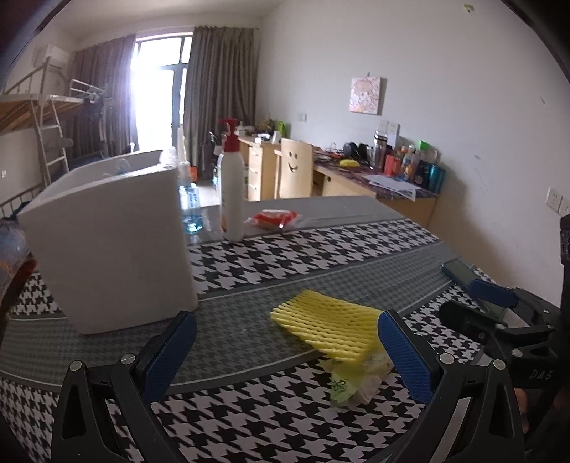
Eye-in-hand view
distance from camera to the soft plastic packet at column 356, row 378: 151 mm
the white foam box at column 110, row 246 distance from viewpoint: 139 mm
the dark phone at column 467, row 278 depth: 300 mm
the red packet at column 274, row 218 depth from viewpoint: 395 mm
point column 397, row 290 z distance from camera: 287 mm
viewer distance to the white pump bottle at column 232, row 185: 307 mm
